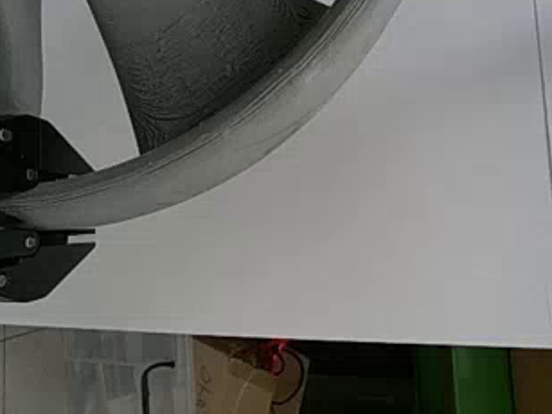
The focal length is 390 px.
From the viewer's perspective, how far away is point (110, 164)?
447mm

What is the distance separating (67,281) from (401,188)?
0.39 meters

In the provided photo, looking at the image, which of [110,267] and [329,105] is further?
[110,267]

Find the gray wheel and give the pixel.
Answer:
(205, 58)

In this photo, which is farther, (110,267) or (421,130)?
(110,267)

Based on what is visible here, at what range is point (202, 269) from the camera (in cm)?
40.8

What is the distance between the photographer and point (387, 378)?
1.20 m

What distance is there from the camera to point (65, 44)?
477 mm

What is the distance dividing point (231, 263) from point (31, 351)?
1.888ft

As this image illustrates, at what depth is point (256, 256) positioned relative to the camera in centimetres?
39.5

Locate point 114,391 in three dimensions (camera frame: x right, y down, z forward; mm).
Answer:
(-329, 375, 763)

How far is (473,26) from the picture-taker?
360 millimetres

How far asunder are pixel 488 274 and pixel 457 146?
0.377 feet

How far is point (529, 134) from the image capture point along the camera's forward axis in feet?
1.13

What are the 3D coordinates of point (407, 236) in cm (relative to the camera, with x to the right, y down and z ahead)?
(11.9, 2.7, 36.2)

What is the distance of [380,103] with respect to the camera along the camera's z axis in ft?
1.23

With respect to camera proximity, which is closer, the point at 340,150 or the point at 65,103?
the point at 340,150

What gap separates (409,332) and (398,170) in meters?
0.15
